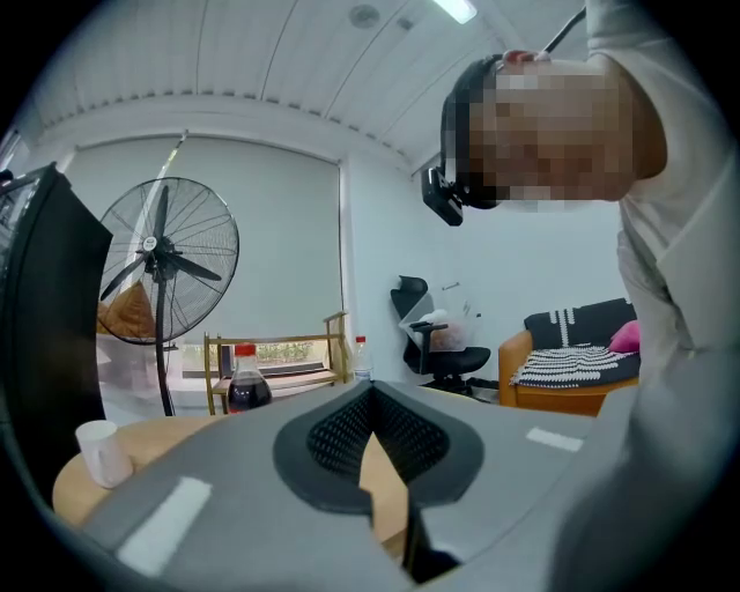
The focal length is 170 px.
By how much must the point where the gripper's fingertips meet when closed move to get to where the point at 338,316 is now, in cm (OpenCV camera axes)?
(-20.0, 6.4, 88.6)

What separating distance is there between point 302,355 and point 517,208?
88.97 inches

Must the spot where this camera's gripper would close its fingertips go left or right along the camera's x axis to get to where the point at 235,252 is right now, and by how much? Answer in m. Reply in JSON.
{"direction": "left", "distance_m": 0.612}

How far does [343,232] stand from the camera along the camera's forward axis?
1540 millimetres

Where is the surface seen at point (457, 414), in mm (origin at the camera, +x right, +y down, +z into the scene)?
(36, 50, 61)

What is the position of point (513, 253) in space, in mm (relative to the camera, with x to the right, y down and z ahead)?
(1252, -372, 1263)

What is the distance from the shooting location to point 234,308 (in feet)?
3.349

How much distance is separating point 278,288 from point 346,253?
63.2 centimetres

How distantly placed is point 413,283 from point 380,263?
0.356m

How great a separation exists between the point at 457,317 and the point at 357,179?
1578mm

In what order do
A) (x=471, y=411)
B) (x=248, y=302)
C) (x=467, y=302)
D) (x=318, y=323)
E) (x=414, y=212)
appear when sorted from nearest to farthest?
1. (x=471, y=411)
2. (x=248, y=302)
3. (x=467, y=302)
4. (x=318, y=323)
5. (x=414, y=212)

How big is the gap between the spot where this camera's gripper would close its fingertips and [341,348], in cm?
87.5

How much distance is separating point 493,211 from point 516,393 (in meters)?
1.572

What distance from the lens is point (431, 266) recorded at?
1912 mm

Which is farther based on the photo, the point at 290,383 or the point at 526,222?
the point at 526,222

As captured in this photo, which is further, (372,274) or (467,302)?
(372,274)

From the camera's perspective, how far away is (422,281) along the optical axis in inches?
64.76

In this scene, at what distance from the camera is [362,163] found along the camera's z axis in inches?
65.68

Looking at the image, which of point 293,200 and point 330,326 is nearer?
point 330,326

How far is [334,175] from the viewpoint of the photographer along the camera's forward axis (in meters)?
1.678

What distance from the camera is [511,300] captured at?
1.274 m

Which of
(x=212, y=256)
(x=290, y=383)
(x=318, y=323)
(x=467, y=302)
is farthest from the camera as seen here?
(x=318, y=323)

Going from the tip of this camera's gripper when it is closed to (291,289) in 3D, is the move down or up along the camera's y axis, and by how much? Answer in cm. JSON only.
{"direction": "up", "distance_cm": 10.3}

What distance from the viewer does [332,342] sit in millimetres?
1065

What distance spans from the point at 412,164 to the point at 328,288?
80.12 inches

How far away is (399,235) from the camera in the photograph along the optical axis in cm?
172.3

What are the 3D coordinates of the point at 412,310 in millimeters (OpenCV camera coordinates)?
(338, 120, 1422)
